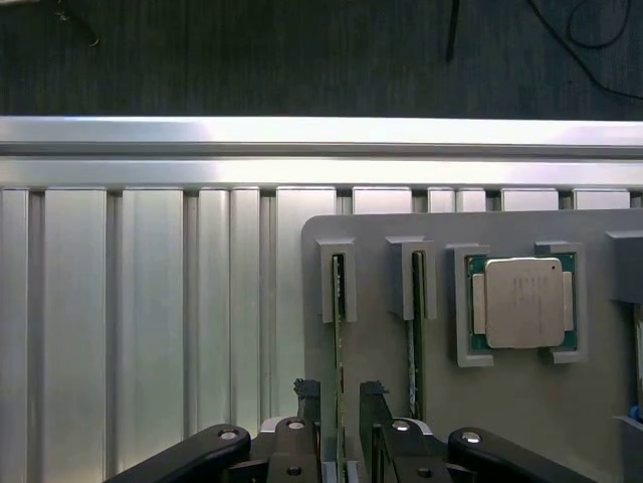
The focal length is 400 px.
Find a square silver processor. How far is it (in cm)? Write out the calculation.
Position in the image: (523, 287)
Edge pixels: (524, 258), (524, 347)
Size in the image = 347 − 258 = 89 px
True size ≈ 4.3 cm
Distance = focal length × true size / size in the image = 400 × 4.3 / 89 = 19.3 cm
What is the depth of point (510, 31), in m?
1.08
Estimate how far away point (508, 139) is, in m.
0.21
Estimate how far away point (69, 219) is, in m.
0.20
